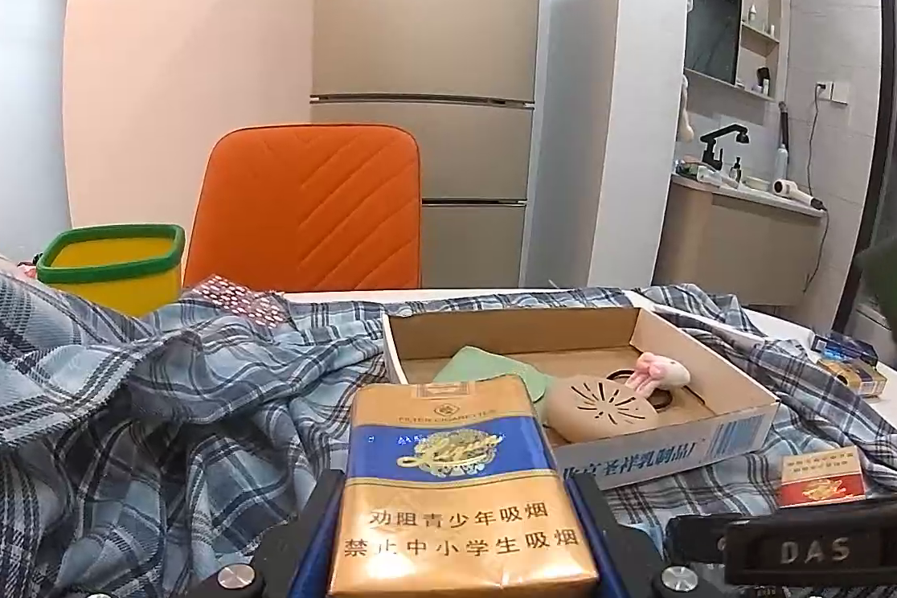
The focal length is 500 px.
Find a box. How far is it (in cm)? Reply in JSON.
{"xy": [460, 542], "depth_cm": 9.1}
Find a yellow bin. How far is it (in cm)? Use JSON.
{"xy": [125, 269], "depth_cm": 32.9}
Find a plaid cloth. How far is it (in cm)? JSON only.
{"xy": [197, 403], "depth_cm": 24.3}
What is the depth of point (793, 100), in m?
1.625
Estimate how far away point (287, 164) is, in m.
0.663
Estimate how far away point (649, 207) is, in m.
1.334
